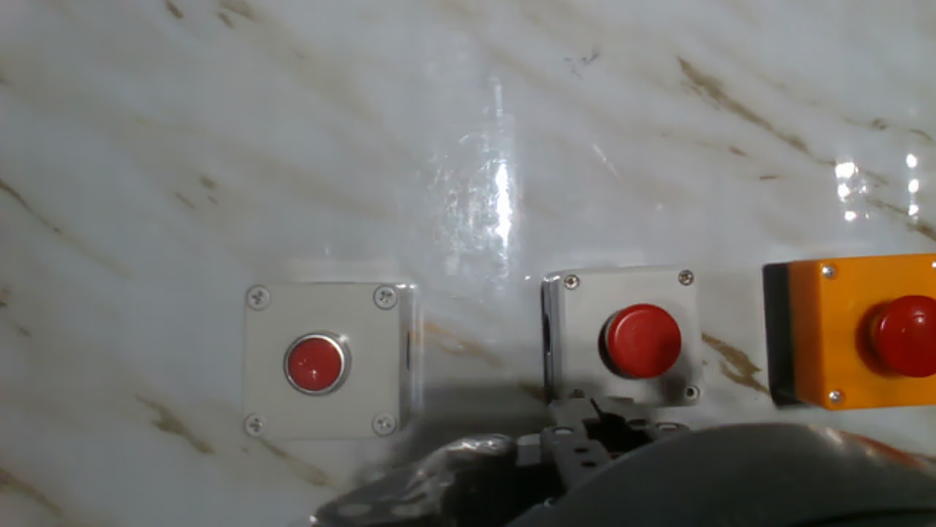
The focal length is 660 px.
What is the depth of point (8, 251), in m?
0.39
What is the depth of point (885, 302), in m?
0.34
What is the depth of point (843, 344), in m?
0.34
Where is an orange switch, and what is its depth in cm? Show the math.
Location: (863, 305)
Edge pixels: (861, 258), (868, 407)
Apparent size = sqrt((868 - 861)^2 + (407 - 258)^2) = 149 px
True size: about 7.7 cm
Distance = focal length * true size / apparent size = 660 * 7.7 / 149 = 34.1 cm
